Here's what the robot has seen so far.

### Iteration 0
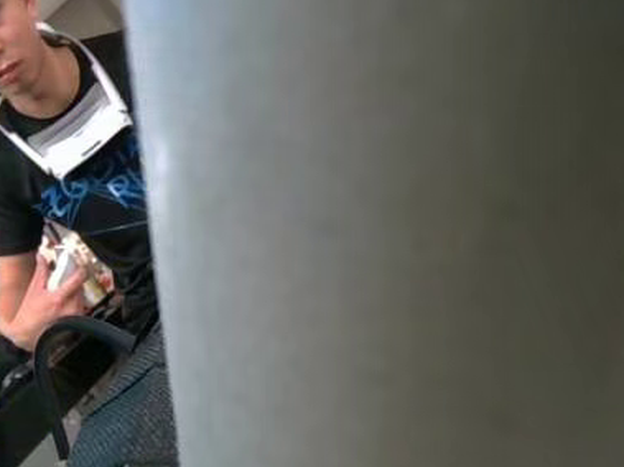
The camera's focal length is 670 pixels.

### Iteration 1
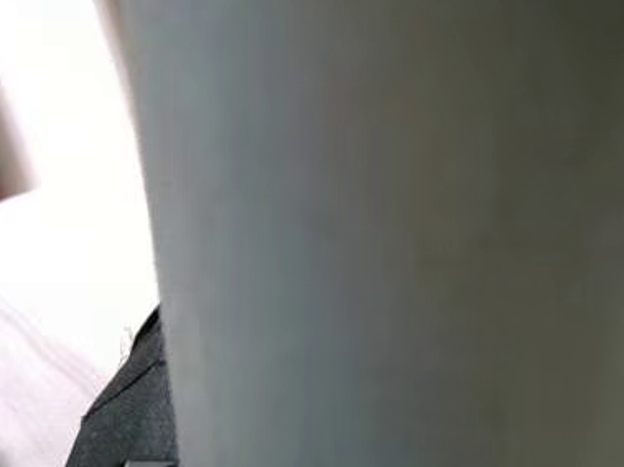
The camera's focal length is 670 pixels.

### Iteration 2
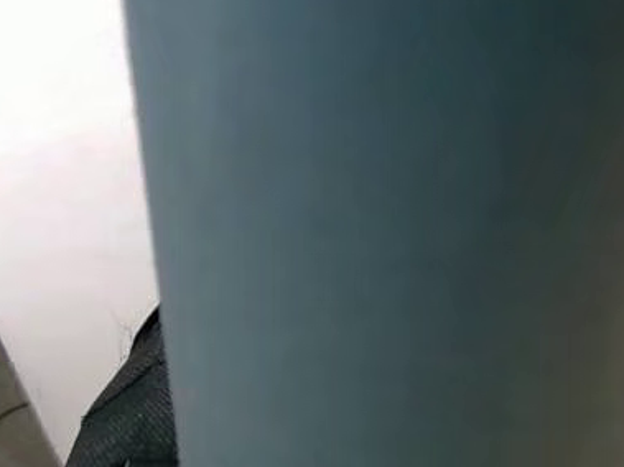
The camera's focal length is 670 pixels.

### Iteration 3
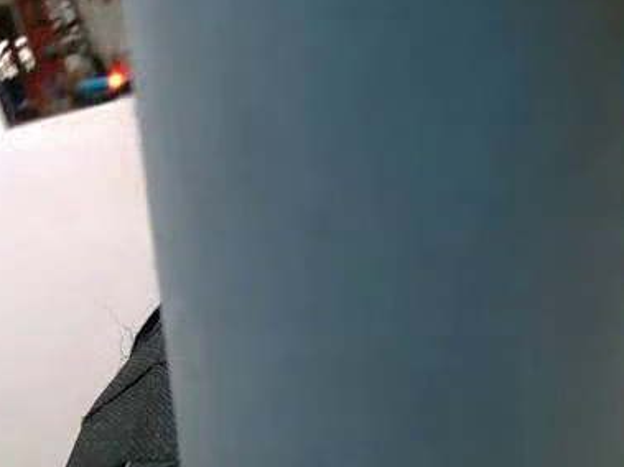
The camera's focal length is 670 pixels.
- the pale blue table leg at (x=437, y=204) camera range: 45 millimeters.
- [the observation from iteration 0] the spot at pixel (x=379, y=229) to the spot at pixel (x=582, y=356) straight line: 16 millimeters.
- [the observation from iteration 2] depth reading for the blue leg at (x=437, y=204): 45 millimeters.
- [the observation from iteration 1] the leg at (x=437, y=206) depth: 43 millimeters.
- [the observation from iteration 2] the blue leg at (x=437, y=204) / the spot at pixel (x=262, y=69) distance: 15 millimeters.
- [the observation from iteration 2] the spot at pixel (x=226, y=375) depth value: 59 millimeters.
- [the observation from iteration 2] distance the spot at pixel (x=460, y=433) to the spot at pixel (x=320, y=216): 21 millimeters.
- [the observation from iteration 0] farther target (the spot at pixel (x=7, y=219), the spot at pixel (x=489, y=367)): The spot at pixel (x=7, y=219).
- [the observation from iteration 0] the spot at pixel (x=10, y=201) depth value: 994 millimeters.
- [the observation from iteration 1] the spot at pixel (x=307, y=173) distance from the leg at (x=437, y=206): 9 millimeters.
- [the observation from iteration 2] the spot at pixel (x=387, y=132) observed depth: 44 millimeters.
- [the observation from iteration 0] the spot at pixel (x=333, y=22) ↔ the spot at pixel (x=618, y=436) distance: 36 millimeters.
